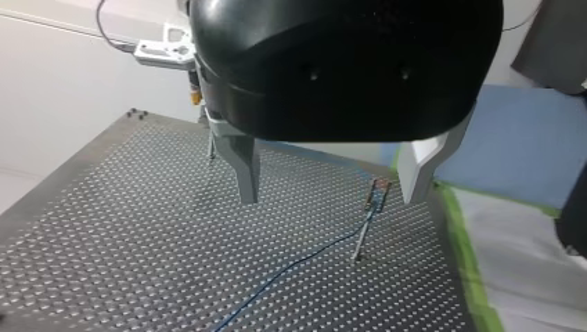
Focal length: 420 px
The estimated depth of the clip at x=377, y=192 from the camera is 734 millimetres.
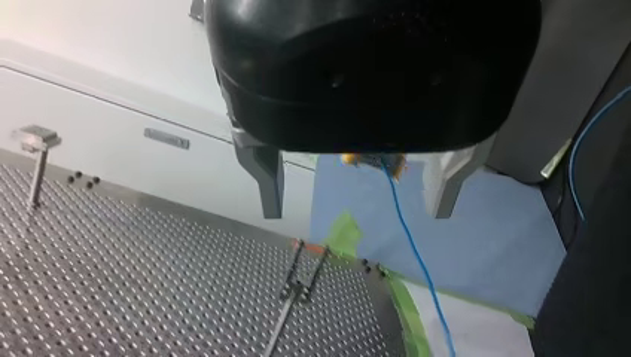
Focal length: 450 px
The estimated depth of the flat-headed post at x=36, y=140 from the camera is 553 millimetres.
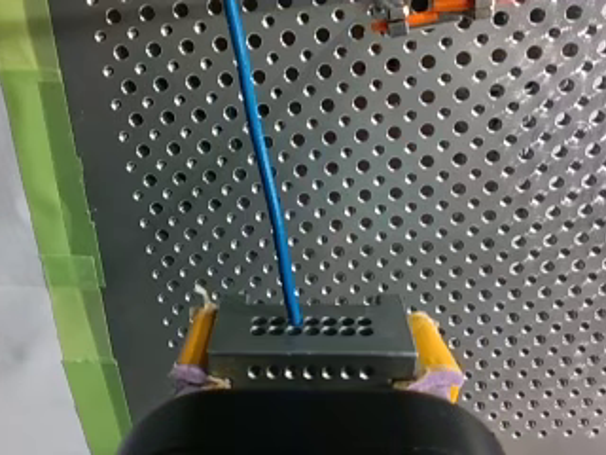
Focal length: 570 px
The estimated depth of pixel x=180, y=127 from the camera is 361 millimetres.
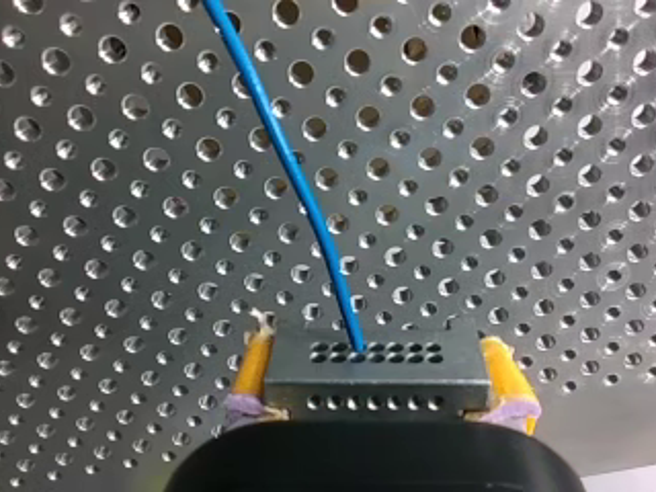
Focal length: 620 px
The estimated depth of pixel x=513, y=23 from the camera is 209 millimetres.
